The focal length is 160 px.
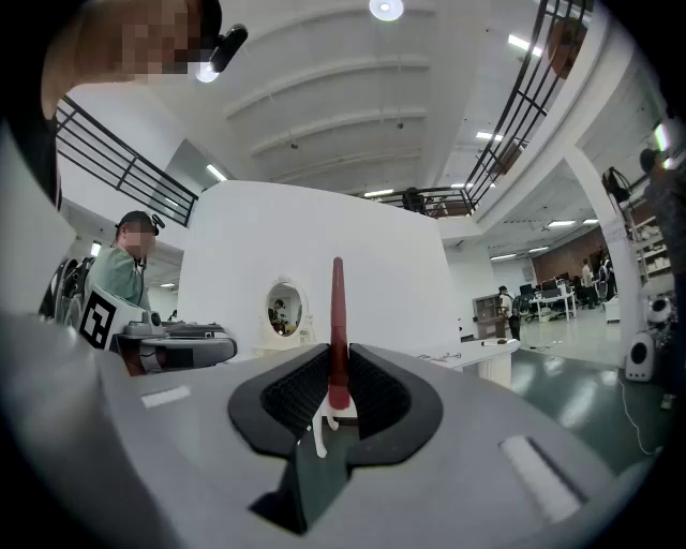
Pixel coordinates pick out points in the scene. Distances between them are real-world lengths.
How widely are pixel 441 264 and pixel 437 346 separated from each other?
0.789m

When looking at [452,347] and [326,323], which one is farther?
[326,323]

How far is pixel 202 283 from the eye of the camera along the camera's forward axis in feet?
6.704

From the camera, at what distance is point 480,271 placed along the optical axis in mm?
3735

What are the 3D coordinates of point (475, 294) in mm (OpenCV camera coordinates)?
(3603, 616, 3655)

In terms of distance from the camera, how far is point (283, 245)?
6.111 feet

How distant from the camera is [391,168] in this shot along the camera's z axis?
530.2 centimetres

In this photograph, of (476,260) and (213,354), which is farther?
(476,260)

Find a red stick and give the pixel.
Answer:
(338,316)

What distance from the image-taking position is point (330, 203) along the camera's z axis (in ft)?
6.121

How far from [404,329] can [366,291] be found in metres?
0.518

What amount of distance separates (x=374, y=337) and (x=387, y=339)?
0.401 ft

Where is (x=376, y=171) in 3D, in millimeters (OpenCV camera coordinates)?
(1287, -3780, 5449)

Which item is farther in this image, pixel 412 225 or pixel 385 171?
pixel 385 171

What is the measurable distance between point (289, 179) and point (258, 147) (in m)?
1.684

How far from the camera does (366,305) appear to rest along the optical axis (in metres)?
1.531

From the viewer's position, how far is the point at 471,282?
3752 millimetres

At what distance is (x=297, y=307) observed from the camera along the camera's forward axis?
1.658 meters
